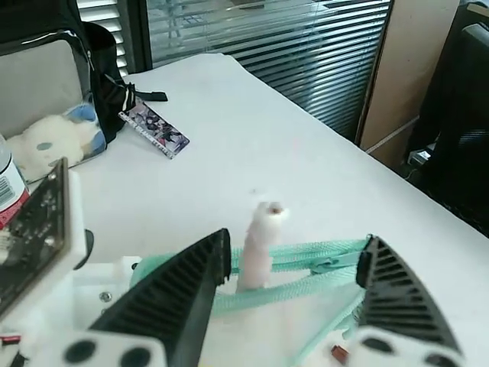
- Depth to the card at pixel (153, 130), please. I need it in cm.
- 52.0 centimeters.
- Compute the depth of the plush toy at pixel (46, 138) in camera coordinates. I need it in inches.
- 16.3 inches.
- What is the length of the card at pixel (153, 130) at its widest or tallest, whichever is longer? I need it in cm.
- 9.6 centimeters.
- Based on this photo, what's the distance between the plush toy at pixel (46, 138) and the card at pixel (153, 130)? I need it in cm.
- 14.7 centimeters.
